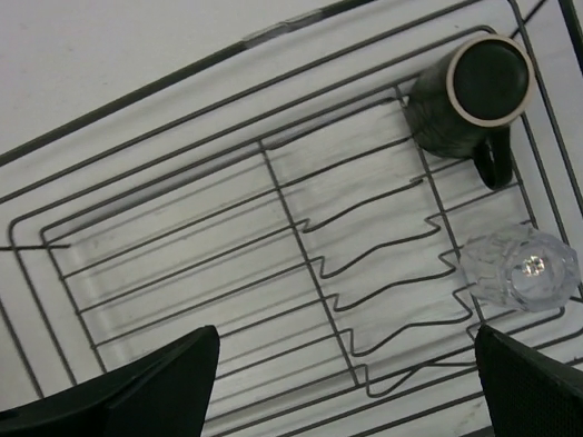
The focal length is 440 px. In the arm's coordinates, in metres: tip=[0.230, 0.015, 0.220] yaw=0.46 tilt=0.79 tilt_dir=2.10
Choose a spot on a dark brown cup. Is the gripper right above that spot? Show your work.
Dark brown cup: at (465, 100)
Where the gripper would land: (362, 274)
Error right in the image ≈ 0.059 m
Error up in the image ≈ 0.105 m
Image right, in the arm's axes = (cos(yaw), sin(yaw)) = (cos(0.46), sin(0.46)) = (0.896, 0.444)
Image up, in the arm's axes = (-sin(yaw), cos(yaw)) = (-0.444, 0.896)
Move = error right * image right + error up * image up = 0.059 * (0.896, 0.444) + 0.105 * (-0.444, 0.896) = (0.006, 0.120) m
Target = tip + move = (0.230, 0.015) + (0.006, 0.120) = (0.236, 0.135) m
Distance to move = sqrt(0.006^2 + 0.120^2) = 0.120 m
Lined up (within 0.02 m)? 0.120 >= 0.02, so no
